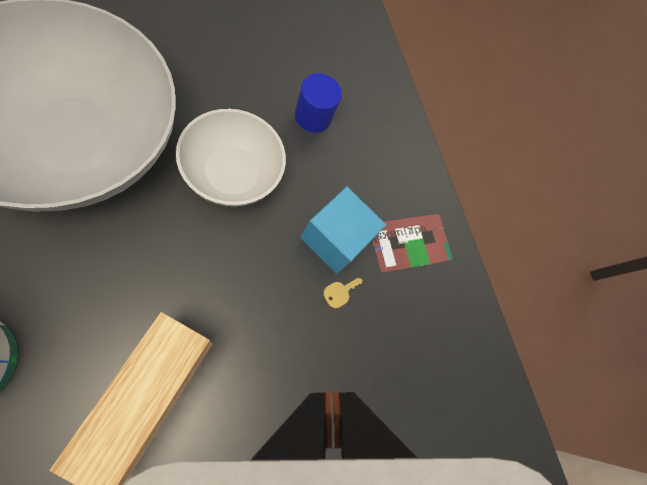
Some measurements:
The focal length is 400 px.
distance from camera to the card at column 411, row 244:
428 millimeters
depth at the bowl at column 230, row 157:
407 millimeters
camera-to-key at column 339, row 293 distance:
391 millimeters
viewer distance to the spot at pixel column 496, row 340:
418 millimeters
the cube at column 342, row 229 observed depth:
359 millimeters
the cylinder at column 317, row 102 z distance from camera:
399 millimeters
